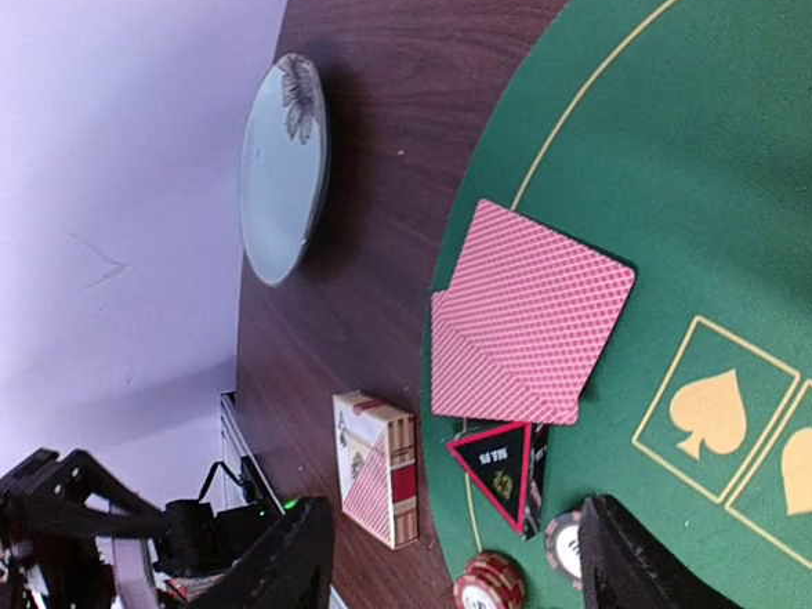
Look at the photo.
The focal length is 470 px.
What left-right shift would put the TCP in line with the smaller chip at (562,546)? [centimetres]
Right by 4.7cm
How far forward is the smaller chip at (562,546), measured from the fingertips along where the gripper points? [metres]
0.051m
